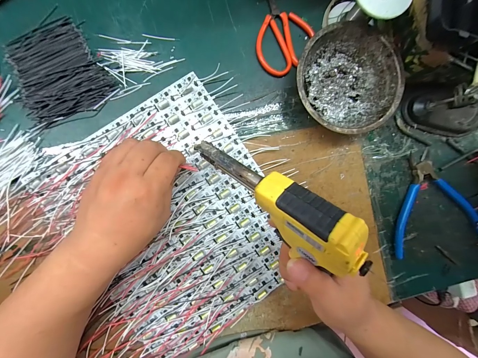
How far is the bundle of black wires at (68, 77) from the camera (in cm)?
25.6
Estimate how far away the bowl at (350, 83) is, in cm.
26.8
